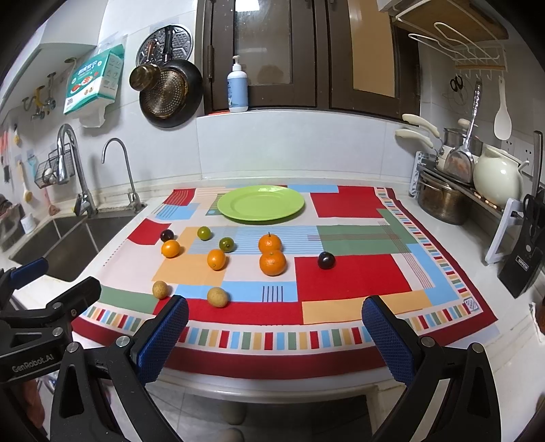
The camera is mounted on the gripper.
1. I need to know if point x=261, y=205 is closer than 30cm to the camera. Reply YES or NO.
NO
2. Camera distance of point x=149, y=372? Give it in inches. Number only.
2.3
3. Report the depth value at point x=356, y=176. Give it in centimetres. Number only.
62.0
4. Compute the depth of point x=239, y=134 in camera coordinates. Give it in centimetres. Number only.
56.3
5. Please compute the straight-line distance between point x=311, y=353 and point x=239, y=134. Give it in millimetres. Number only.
575
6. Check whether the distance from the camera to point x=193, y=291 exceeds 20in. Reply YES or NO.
NO
